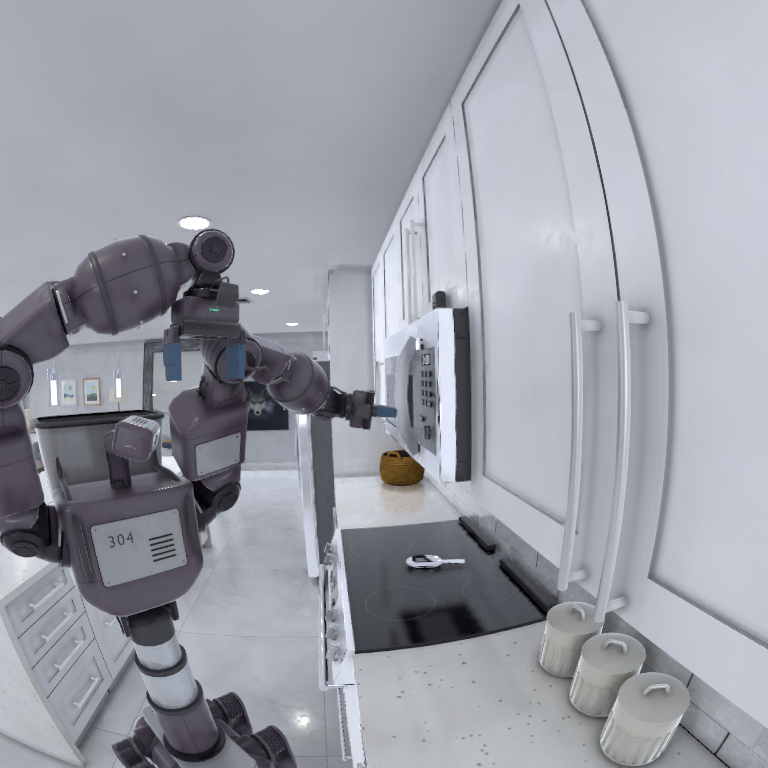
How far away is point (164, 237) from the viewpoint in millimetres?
1736

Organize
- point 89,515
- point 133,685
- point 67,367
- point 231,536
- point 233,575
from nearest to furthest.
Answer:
point 89,515
point 133,685
point 233,575
point 231,536
point 67,367

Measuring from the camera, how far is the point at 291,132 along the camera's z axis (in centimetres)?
100.6

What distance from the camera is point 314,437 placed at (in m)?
2.741

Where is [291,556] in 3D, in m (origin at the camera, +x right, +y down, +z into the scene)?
(-0.842, 1.571, 3.296)

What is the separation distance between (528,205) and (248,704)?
7.531ft

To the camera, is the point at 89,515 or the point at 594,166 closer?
the point at 594,166

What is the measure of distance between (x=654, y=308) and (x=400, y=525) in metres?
1.644

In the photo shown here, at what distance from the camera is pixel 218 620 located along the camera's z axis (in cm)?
218.9

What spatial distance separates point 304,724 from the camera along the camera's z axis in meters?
1.354

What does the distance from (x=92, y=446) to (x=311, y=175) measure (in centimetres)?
115.3

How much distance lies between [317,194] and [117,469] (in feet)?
4.182

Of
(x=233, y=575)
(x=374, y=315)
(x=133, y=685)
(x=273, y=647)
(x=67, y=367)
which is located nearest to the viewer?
(x=133, y=685)

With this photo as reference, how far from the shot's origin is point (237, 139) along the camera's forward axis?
1.003 m

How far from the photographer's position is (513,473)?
682mm

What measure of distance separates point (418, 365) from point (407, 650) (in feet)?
2.540

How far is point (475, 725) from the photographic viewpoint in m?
0.585

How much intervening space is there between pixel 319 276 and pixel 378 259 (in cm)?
70.4

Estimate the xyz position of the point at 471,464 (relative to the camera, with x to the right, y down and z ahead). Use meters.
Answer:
(0.201, 0.185, 0.881)

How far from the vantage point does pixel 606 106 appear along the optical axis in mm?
336

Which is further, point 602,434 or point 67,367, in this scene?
point 67,367

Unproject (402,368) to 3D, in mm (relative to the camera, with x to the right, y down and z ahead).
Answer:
(51, -43, 1082)

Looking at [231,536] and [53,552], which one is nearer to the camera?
[53,552]
